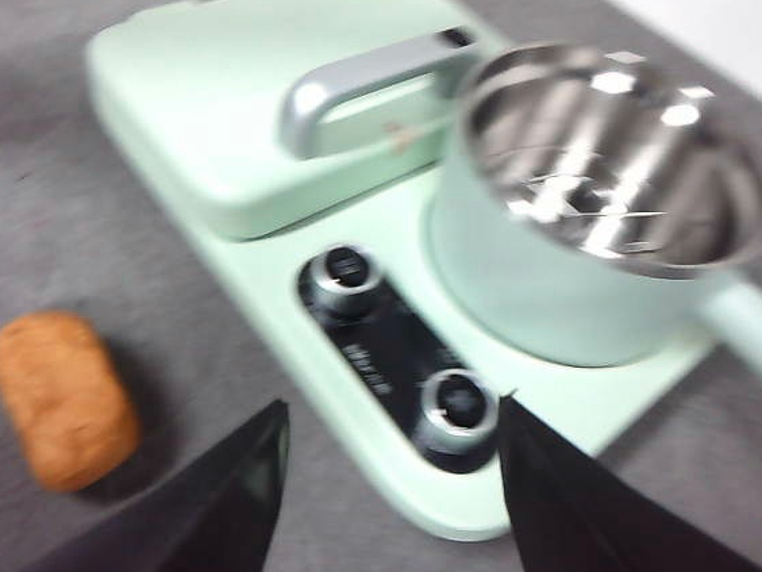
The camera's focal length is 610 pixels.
lateral gap from the fingertips to the small mint-green steamer at x=265, y=183 (centimeters) = left 6.5
the small mint-green steamer at x=265, y=183 up/down offset (gripper frame) (centimeters) = up 0.2
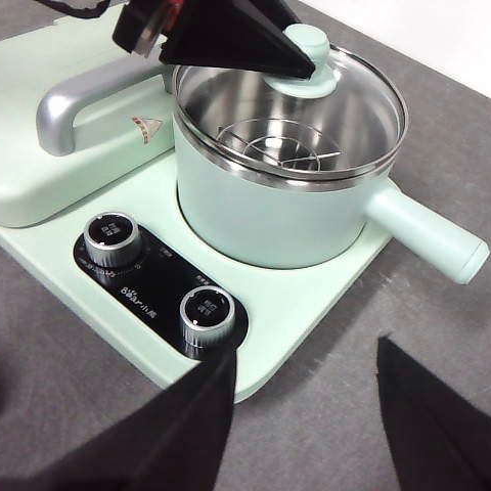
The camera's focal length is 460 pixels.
lateral gap from the fingertips to the small mint-green steamer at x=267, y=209 (centimeters) = left 2.4
the chrome handle at x=85, y=89 up/down offset (gripper frame) (centimeters) = up 5.7
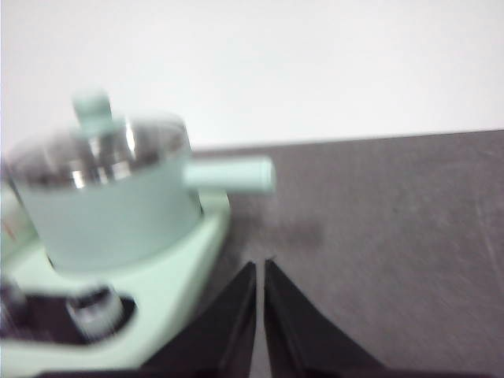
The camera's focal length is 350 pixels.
lateral gap from the fingertips to the small mint-green steamer (centimeters) = left 11.9
